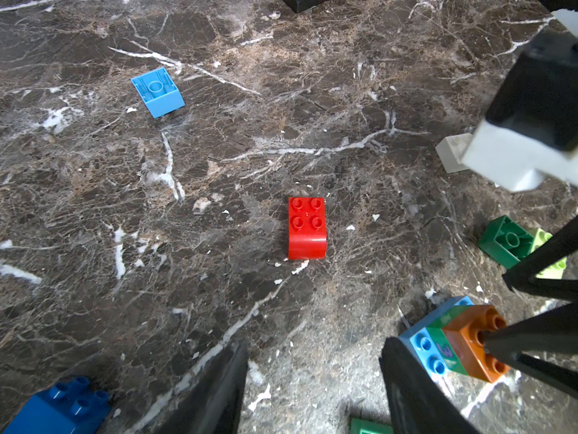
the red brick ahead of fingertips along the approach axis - 11 centimeters.
